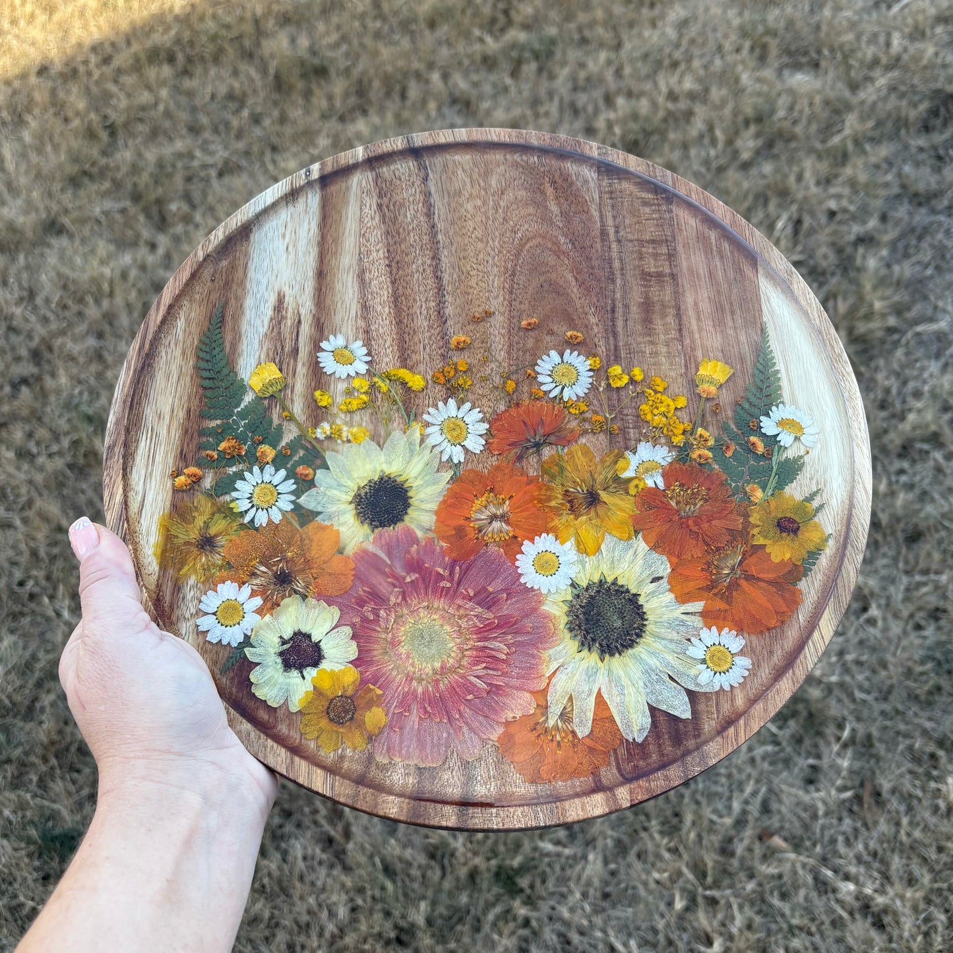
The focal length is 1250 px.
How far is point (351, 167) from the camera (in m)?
0.566
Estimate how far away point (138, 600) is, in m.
0.497
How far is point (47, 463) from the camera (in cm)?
72.3
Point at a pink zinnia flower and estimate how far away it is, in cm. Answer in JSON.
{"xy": [443, 644], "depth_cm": 50.8}
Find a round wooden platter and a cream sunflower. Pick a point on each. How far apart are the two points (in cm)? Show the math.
Round wooden platter: at (407, 312), depth ≈ 54.9 cm
Cream sunflower: at (622, 640), depth ≈ 50.7 cm
Gap across the image ≈ 16.5 cm
Depth gap = 54.9 - 50.7 = 4.2 cm
Total distance = √(gap across the image² + depth gap²) = √(16.5² + 4.2²) = 17.0 cm
